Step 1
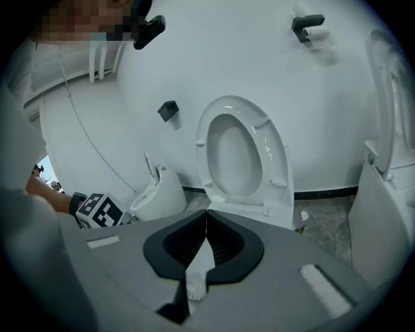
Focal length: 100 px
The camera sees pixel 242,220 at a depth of 8.2 centimeters.
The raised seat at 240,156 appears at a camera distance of 36.4 centimeters.
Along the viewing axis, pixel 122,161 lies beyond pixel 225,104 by 104.3 centimeters.
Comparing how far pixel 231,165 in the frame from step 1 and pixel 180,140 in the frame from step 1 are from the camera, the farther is pixel 180,140 in the frame from step 1.
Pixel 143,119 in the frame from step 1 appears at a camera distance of 113.1 centimeters.
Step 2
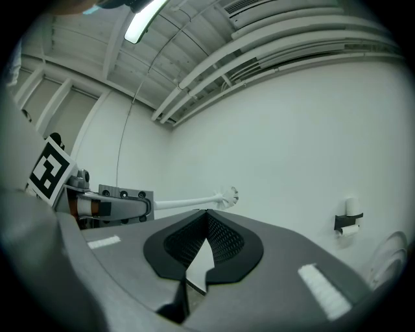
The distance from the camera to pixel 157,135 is 179.8 centimeters.
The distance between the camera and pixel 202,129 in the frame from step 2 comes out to 130.7 centimeters.
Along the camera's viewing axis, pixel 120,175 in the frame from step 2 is 124.8 centimeters out.
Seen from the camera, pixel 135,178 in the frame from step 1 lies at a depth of 148.0 centimeters.
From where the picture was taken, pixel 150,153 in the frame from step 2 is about 167.1 centimeters away.
